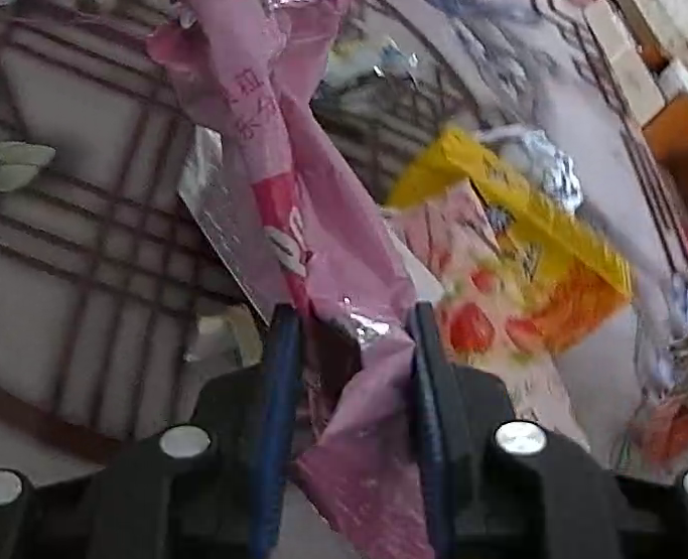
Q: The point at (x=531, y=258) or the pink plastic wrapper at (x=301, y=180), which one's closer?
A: Comparing how far the pink plastic wrapper at (x=301, y=180) and the point at (x=531, y=258) are from the camera, the nearer is the pink plastic wrapper at (x=301, y=180).
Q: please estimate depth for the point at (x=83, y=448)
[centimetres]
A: The estimated depth of the point at (x=83, y=448) from the camera is 19.9 cm.
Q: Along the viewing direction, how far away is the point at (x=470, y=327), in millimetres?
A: The point at (x=470, y=327) is at a depth of 257 mm.
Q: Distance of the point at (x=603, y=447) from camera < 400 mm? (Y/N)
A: Y
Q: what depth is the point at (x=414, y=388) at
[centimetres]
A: The point at (x=414, y=388) sits 10.4 cm from the camera.
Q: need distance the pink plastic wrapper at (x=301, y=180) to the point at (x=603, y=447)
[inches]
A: The point at (x=603, y=447) lies at a distance from the pink plastic wrapper at (x=301, y=180) of about 11.3 in.
